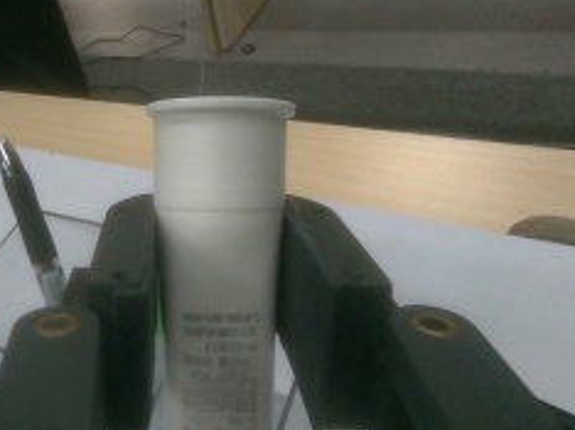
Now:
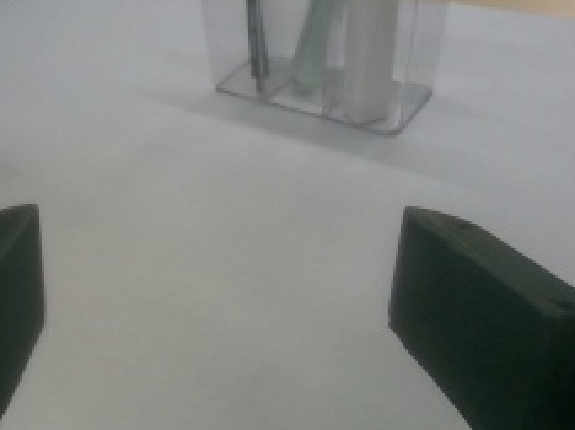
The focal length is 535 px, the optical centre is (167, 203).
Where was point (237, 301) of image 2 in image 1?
out of view
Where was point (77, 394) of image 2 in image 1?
out of view
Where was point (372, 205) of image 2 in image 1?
out of view
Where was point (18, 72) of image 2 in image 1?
out of view
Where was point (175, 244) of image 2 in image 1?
out of view
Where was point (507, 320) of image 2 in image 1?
on the gripper
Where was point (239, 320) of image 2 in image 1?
out of view
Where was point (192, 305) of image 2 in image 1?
out of view
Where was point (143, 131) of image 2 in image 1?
out of view
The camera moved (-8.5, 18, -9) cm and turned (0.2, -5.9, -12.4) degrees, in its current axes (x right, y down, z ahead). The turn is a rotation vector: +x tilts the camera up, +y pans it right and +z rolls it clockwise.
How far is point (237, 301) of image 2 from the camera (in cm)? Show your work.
In image 1: out of view, so can't triangulate
Depth by eye ≈ 22.7 cm
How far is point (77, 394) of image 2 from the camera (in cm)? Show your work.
In image 1: out of view, so can't triangulate
Depth by eye ≈ 20.6 cm
